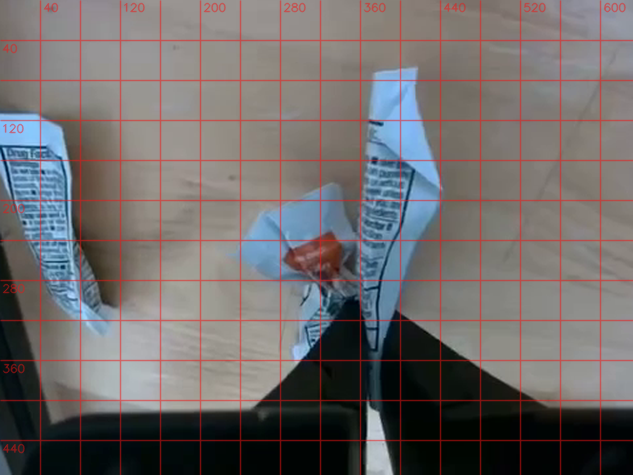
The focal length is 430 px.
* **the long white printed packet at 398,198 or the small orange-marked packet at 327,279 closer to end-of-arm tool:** the small orange-marked packet
